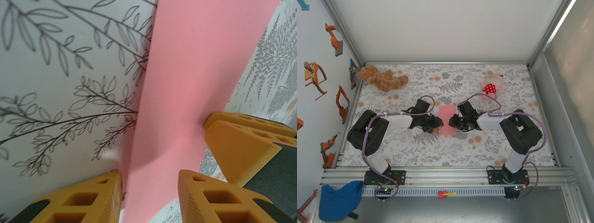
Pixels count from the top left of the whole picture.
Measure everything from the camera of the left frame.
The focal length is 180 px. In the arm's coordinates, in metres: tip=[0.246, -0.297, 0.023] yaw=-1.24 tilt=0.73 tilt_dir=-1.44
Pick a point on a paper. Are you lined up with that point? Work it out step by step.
Paper: pixel (204, 74)
Spot straight below the gripper: (135, 165)
Error right in the picture ~ 0.054 m
Error up in the picture ~ 0.040 m
Picture right, in the arm's axes = (cos(yaw), sin(yaw)) = (cos(-1.24), sin(-1.24)) = (0.325, -0.946)
Picture up, in the arm's axes = (-sin(yaw), cos(yaw)) = (0.946, 0.325)
Move = error right * picture right + error up * picture up = 0.054 * (0.325, -0.946) + 0.040 * (0.946, 0.325) = (0.055, -0.038) m
Target = tip + move = (0.246, -0.297) + (0.055, -0.038) = (0.301, -0.335) m
Distance to move = sqrt(0.055**2 + (-0.038)**2) = 0.067 m
Lined up (within 0.02 m)? 0.067 >= 0.02, so no
